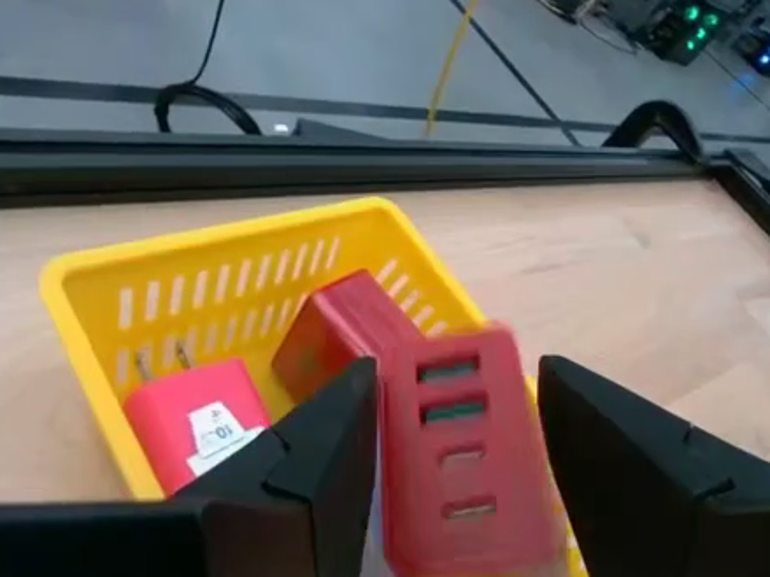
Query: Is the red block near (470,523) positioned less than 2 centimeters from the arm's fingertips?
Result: Nope
